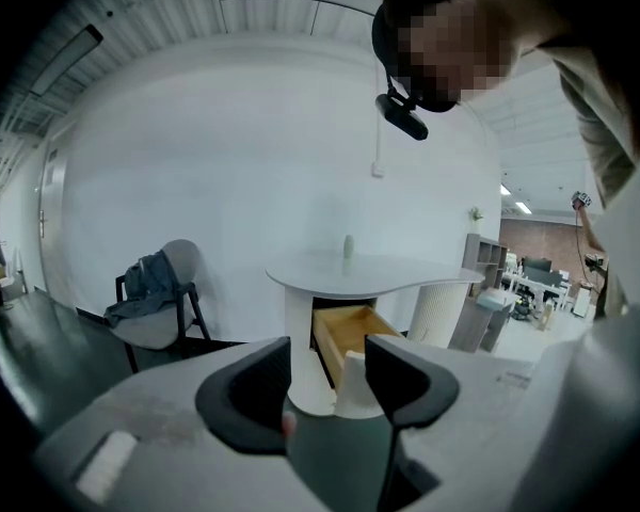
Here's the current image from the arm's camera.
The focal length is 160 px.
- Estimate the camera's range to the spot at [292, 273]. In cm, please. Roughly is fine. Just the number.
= 52
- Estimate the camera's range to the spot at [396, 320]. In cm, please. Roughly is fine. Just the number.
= 124
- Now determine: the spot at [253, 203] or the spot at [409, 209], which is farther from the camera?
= spot at [409, 209]
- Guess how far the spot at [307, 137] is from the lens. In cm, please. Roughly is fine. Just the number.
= 85
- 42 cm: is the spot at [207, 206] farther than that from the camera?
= yep
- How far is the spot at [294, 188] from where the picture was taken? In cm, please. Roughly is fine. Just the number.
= 89
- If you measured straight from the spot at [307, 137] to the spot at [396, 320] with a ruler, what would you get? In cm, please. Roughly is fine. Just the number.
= 153
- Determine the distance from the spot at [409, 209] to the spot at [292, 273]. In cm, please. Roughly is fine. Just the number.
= 100
